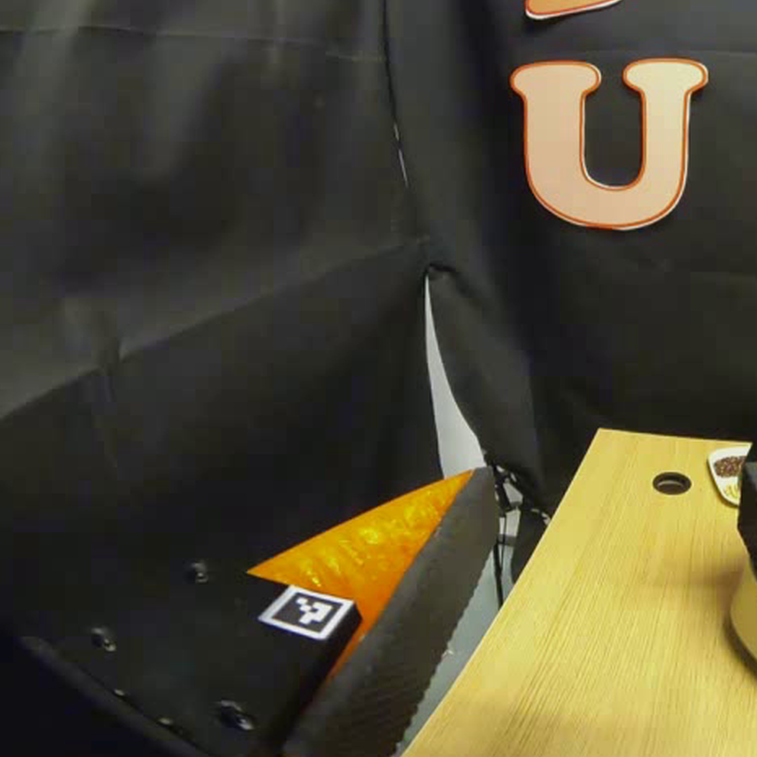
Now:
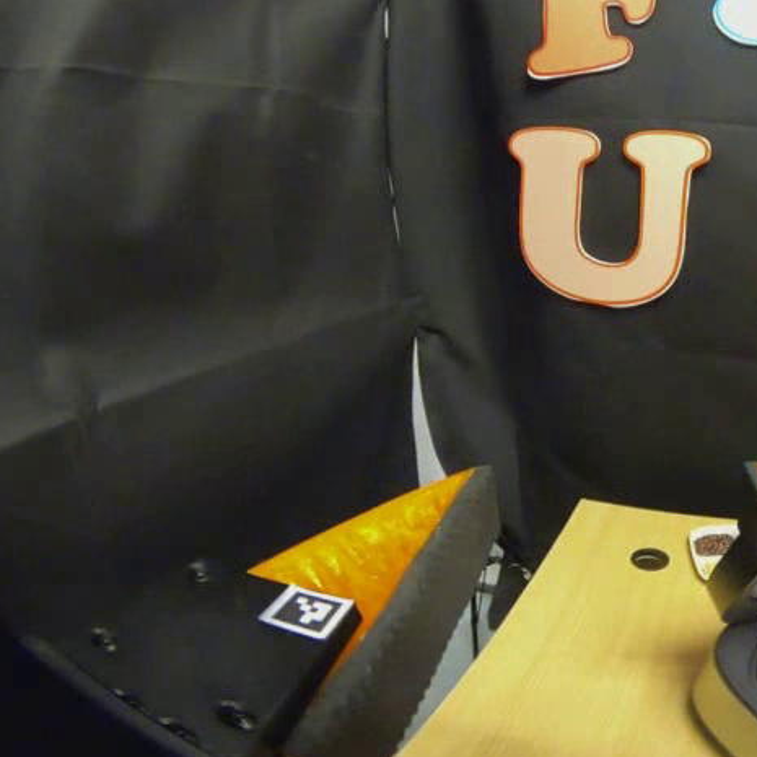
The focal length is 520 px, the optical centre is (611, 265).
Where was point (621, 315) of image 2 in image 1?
[628, 237]
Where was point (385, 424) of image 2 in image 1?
[399, 365]
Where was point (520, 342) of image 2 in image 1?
[529, 274]
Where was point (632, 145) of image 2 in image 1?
[631, 73]
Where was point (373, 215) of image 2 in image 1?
[380, 159]
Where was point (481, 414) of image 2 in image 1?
[494, 349]
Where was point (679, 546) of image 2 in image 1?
[700, 469]
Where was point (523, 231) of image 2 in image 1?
[528, 162]
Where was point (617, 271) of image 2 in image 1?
[622, 194]
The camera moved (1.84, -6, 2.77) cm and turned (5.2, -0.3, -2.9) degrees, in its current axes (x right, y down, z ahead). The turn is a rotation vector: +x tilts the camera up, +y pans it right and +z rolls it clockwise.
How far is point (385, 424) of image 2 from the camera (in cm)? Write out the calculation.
In image 1: (399, 365)
Lens distortion: too large to triangulate
Depth: about 86.2 cm
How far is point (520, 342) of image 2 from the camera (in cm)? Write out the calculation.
In image 1: (529, 274)
Lens distortion: too large to triangulate
Depth: about 98.3 cm
